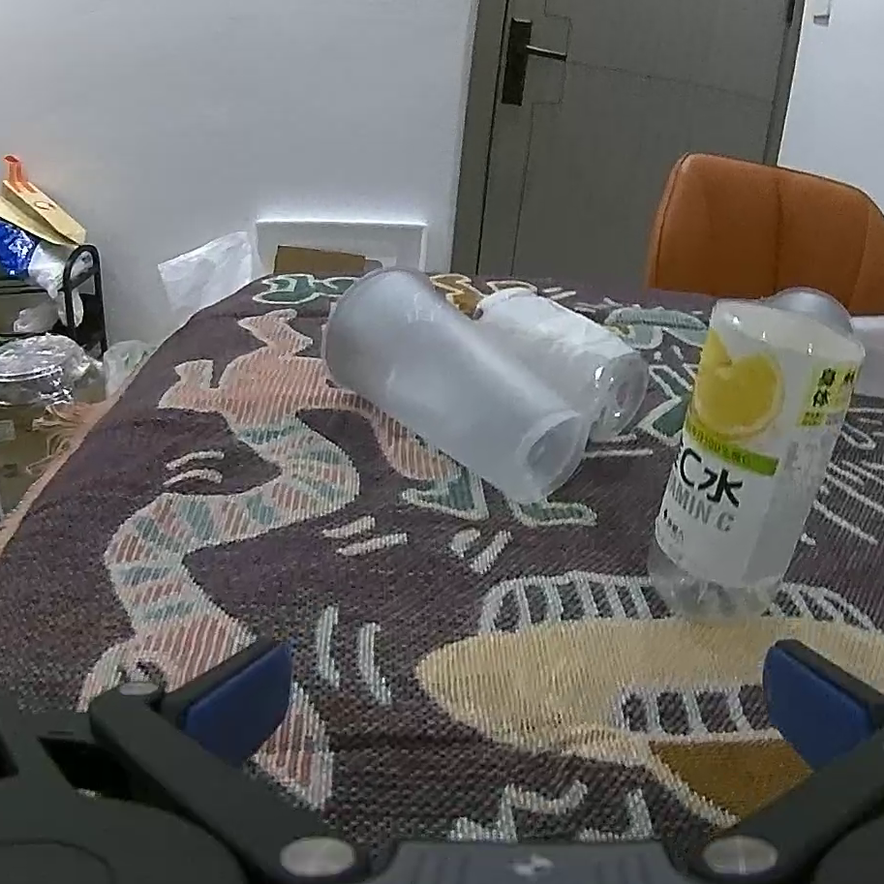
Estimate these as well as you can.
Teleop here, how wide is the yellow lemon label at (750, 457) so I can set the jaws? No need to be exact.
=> Something like 6 centimetres.
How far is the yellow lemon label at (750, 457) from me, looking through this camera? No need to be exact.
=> Looks like 25 centimetres.
